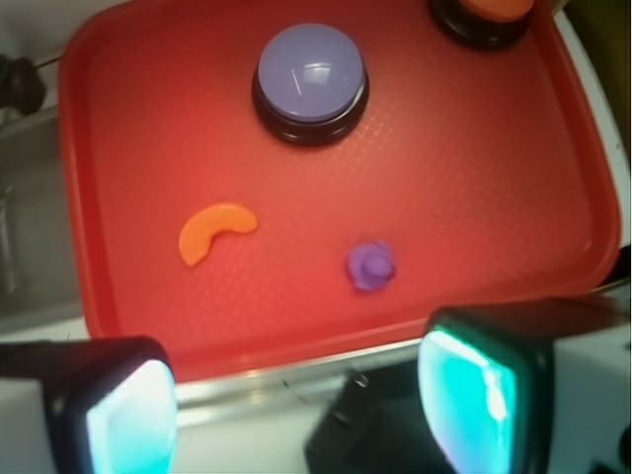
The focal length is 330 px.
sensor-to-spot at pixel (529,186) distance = 0.240 m.
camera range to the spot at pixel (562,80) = 0.244 m.
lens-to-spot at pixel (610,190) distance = 0.233 m.
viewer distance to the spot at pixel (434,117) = 0.245 m.
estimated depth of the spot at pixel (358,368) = 0.220 m.
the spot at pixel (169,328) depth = 0.234 m.
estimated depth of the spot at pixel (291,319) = 0.234 m.
